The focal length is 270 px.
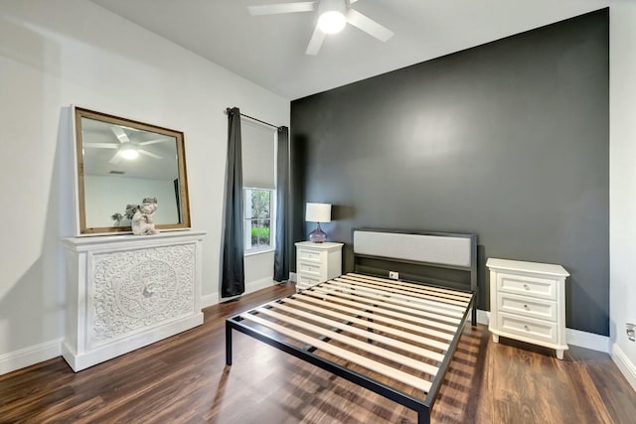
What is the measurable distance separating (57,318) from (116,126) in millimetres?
1641

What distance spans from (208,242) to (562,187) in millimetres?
3618

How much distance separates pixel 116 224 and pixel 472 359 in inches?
124

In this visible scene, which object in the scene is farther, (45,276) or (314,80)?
(314,80)

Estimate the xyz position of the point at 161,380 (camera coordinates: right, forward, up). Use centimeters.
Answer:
(-106, 183, -115)

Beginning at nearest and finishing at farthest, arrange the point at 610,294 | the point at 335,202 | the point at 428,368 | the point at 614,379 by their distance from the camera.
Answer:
the point at 428,368 → the point at 614,379 → the point at 610,294 → the point at 335,202

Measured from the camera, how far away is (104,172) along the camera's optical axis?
7.59 ft

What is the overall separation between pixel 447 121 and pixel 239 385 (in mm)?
3129

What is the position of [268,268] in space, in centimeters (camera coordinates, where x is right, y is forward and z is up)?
(-73, 398, -84)

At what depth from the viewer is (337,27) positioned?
205cm

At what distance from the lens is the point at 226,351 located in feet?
6.70

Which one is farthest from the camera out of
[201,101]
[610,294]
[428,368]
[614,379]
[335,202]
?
[335,202]

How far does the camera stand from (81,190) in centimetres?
216

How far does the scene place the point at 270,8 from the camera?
1.90 metres

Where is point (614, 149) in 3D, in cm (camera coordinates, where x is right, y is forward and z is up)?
(238, 216, 50)

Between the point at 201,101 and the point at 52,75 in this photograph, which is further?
the point at 201,101

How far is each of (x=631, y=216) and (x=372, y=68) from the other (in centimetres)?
273

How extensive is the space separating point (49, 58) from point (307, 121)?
2812 mm

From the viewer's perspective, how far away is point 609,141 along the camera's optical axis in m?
2.24

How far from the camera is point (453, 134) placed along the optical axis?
2.94 metres

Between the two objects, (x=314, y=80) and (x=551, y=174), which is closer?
(x=551, y=174)

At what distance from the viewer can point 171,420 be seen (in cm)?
148

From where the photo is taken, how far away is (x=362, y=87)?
3.59m
